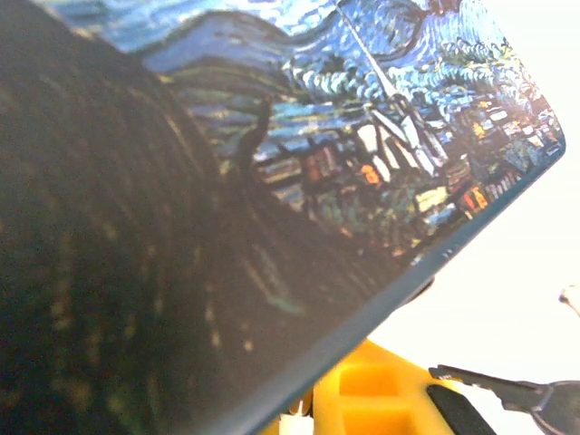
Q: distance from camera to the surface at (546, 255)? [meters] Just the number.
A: 0.228
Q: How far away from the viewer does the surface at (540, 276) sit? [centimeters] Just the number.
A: 21.3
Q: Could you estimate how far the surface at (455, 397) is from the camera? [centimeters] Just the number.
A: 6.1
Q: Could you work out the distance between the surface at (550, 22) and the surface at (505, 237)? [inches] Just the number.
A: 17.4
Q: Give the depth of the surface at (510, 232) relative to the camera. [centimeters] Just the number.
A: 21.5
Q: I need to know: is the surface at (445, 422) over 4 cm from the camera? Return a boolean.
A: true
